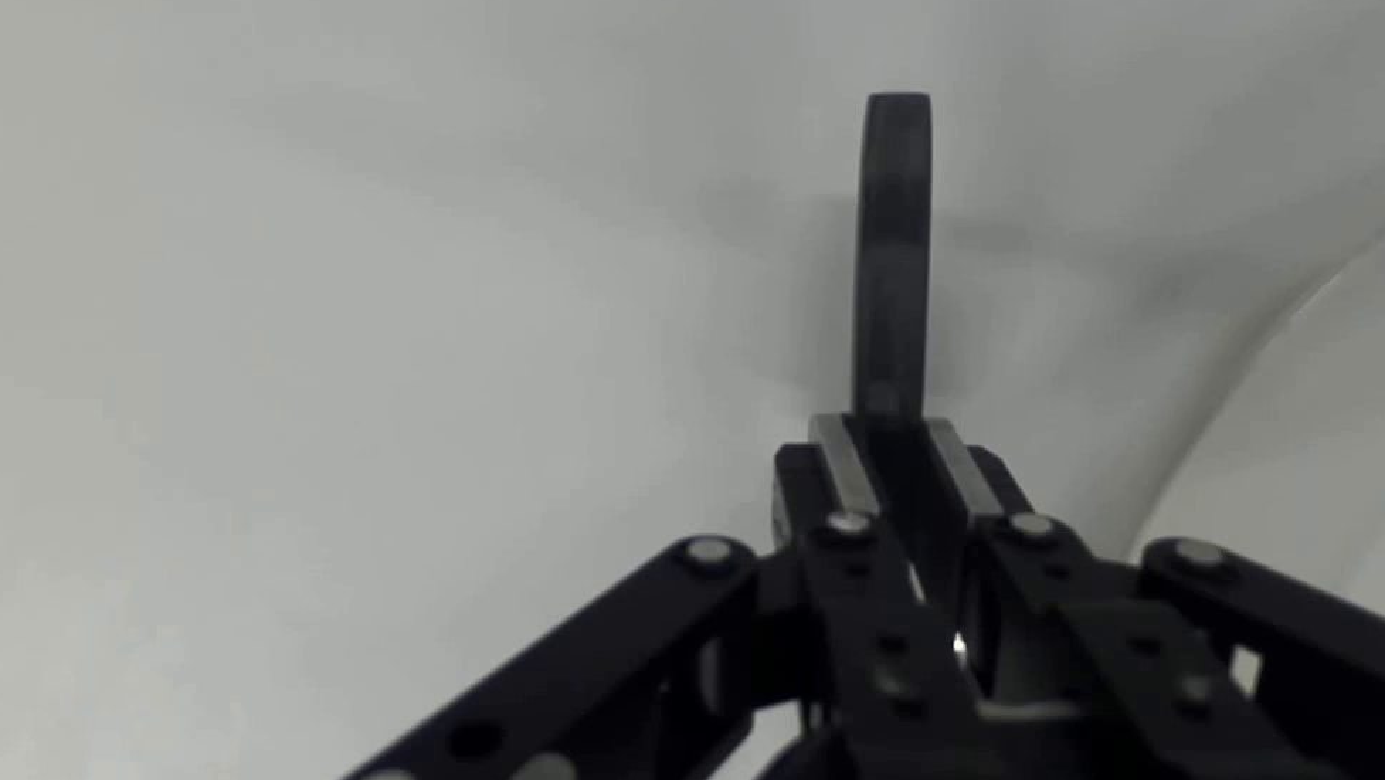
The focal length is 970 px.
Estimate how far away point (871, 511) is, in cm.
13.1
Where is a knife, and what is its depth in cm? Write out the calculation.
Position in the image: (893, 258)
Endpoints: (886, 418), (898, 93)
Apparent size = √((898 − 886)² + (418 − 93)²) = 325 px
Actual size ≈ 5.3 cm
Distance from the camera = focal length × actual size ÷ apparent size = 970 × 5.3 ÷ 325 = 15.8 cm
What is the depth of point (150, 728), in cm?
20.4
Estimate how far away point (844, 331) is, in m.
0.180
